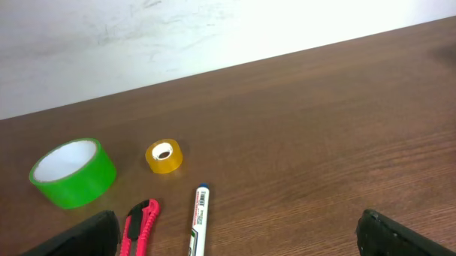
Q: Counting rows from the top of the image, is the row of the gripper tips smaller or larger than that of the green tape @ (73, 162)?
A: The row number is larger for the gripper tips.
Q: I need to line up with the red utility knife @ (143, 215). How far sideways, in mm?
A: The TCP must translate sideways to align with the red utility knife @ (143, 215), by 113 mm left.
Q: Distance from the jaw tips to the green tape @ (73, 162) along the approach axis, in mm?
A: Only counting the approach direction, the green tape @ (73, 162) is forward of the fingertip plane by 238 mm.
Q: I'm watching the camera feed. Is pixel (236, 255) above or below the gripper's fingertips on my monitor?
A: In the camera image, pixel (236, 255) is below the gripper's fingertips.
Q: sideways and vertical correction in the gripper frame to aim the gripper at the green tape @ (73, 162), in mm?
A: To line the gripper up with the green tape @ (73, 162) in its own frame, it should move 252 mm left and 125 mm down.
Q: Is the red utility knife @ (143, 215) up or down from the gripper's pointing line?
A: For pointing at the red utility knife @ (143, 215), the required vertical shift in the end effector's frame is down.
